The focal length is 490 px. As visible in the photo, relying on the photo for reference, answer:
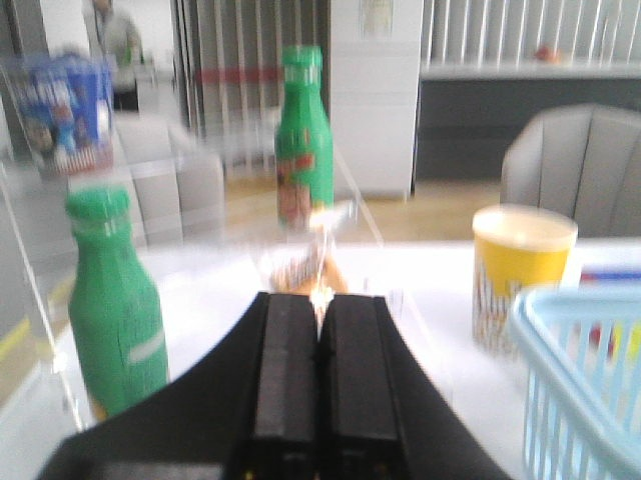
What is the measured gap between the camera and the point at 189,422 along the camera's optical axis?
0.223 feet

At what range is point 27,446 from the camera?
0.523 metres

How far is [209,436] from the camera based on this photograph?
0.215ft

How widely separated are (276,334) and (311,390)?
0.017m

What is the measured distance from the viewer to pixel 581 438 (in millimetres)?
302

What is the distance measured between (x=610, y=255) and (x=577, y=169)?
36.37 inches

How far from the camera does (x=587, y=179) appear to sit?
1728 mm

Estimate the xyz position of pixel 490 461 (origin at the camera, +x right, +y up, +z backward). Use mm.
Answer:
(23, -33, -67)

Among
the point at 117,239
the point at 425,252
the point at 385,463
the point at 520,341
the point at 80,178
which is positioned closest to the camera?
the point at 385,463

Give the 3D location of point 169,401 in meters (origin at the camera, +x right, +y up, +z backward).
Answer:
(-0.022, -0.027, -0.073)

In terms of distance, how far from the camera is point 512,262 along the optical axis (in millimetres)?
583

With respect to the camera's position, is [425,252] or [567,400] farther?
[425,252]

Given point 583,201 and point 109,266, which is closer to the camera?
point 109,266

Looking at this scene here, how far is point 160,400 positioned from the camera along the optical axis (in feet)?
0.238

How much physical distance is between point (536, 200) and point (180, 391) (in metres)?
1.884

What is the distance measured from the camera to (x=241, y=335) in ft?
0.311

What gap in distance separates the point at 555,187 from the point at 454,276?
1.115 meters

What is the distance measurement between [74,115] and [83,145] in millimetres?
27

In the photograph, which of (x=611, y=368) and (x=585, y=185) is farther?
(x=585, y=185)

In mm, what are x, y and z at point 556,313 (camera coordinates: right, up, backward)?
(210, -86, -443)

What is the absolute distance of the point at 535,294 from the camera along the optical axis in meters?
0.437

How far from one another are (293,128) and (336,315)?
42.8 cm

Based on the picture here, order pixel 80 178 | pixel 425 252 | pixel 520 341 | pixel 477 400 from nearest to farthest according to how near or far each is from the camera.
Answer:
1. pixel 520 341
2. pixel 80 178
3. pixel 477 400
4. pixel 425 252
